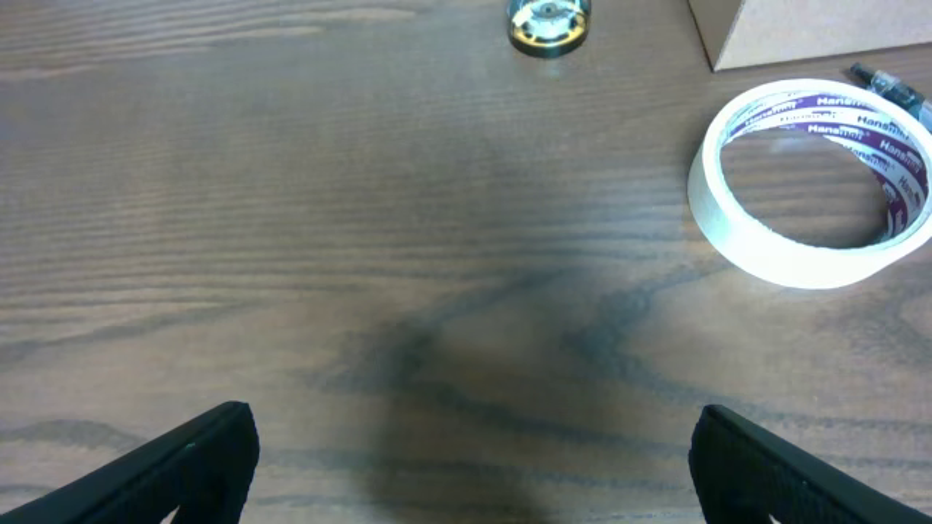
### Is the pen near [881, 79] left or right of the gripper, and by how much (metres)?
0.195 to the right

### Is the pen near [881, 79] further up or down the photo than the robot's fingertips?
up

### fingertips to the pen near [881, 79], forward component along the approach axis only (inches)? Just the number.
6.6

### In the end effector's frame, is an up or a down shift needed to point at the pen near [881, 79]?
up

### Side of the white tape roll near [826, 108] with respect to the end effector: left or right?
right

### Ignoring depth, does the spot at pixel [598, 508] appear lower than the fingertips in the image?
yes

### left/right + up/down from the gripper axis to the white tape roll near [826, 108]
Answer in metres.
0.159 to the right, 0.042 up

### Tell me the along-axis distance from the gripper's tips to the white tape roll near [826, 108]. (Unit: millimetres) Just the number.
146

